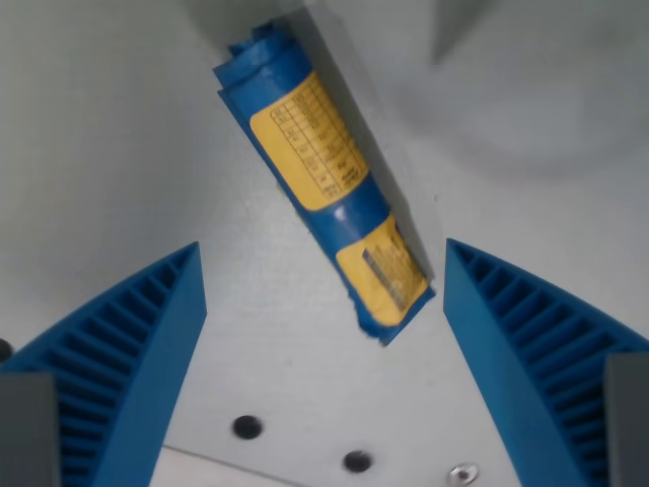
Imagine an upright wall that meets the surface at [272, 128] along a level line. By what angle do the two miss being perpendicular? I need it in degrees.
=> roughly 20°
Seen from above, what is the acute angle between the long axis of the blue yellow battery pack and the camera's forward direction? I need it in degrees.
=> roughly 25°
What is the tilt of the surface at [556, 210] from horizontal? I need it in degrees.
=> roughly 0°
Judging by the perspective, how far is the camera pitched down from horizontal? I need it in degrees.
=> roughly 64°
